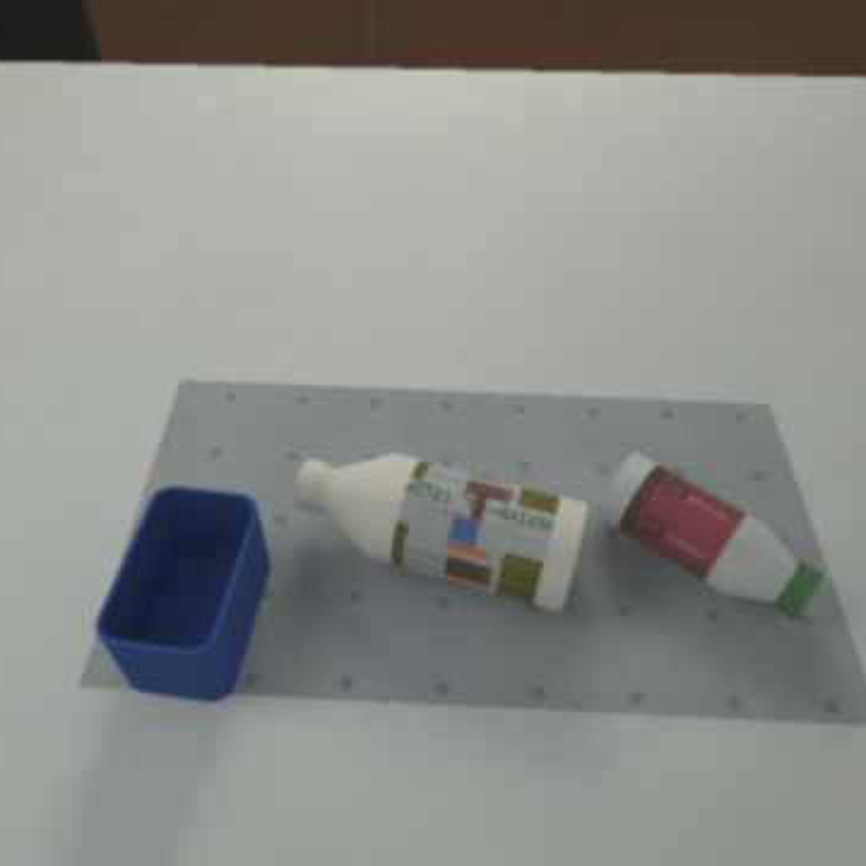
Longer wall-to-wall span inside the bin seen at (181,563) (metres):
0.089
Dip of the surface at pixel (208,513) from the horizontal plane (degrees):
90
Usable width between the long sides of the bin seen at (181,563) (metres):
0.055
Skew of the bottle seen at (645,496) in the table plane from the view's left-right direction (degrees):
38
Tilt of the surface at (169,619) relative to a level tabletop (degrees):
0
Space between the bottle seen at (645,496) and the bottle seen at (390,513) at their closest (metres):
0.016
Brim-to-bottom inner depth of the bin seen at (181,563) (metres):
0.055
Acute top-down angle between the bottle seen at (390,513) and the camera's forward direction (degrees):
76
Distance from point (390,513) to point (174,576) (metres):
0.137
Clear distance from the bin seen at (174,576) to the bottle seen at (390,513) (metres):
0.024
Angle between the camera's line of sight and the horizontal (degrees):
49
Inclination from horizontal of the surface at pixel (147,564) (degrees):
90
